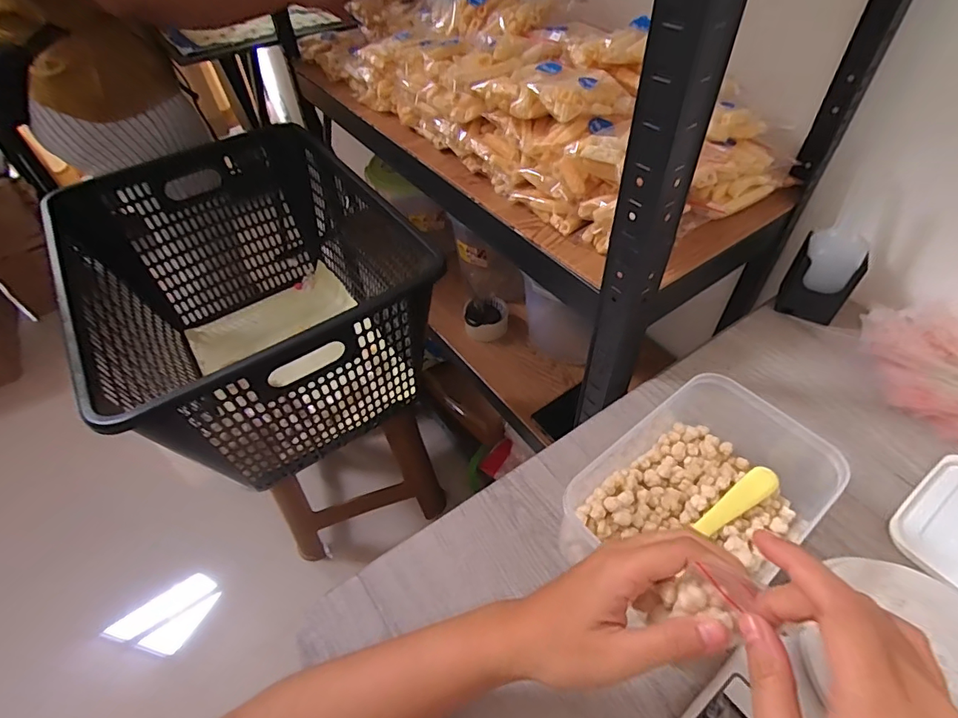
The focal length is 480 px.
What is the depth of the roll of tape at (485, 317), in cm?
93.2
